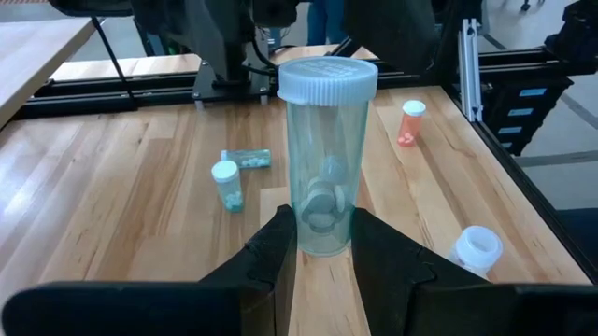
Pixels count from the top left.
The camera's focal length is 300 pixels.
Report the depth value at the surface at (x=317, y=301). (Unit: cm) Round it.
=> 28 cm
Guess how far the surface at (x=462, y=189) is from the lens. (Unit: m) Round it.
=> 0.37 m
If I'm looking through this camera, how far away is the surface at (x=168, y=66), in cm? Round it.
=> 58 cm
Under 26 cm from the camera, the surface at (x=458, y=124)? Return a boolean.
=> false
